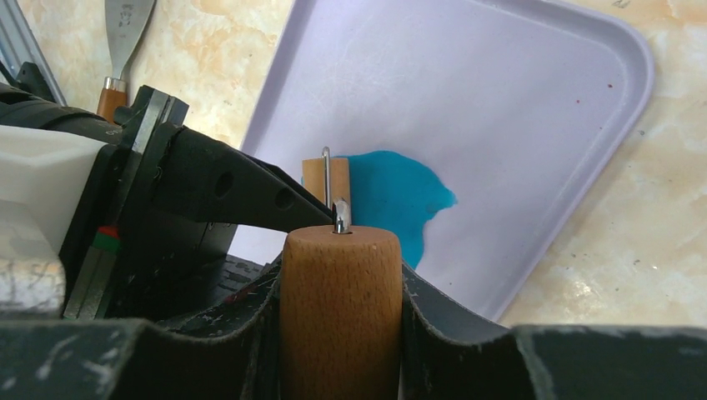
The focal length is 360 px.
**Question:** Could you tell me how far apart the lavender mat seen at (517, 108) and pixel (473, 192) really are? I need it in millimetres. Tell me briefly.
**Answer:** roughly 53mm

